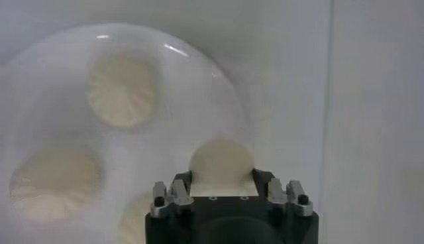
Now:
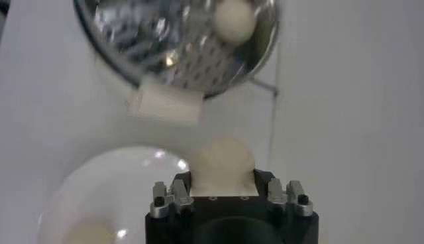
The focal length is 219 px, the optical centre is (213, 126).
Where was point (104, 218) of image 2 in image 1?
[74, 158]
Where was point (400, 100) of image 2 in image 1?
out of view
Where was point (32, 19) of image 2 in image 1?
out of view
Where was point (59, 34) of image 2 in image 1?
out of view
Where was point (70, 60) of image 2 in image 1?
out of view
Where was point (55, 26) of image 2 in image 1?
out of view
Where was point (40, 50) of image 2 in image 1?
out of view
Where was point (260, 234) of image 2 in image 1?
on the gripper
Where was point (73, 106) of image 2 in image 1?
out of view
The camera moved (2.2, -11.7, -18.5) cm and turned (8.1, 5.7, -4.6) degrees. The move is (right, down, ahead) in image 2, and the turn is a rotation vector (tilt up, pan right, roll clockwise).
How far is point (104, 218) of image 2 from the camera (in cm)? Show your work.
Same point in image 1: (74, 158)
Lens distortion: small
With the camera's turn undone = (74, 158) rotated by (-8.1, -5.7, 4.6) degrees = (33, 181)
Parallax in x = 33 − 104 = -71 px
Pixels from centre = 33 − 213 = -180 px
Depth = (focal length × move right − pixels from centre × move ahead) ÷ parallax = (219 × 2.2 − (-180) × (-18.5)) ÷ (-71) = (481.8 − 3330) ÷ (-71) = -2848.2 ÷ (-71) = 40.1 cm
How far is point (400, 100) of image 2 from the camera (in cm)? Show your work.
Same point in image 1: out of view, so can't triangulate
Depth by eye ≈ 73.0 cm
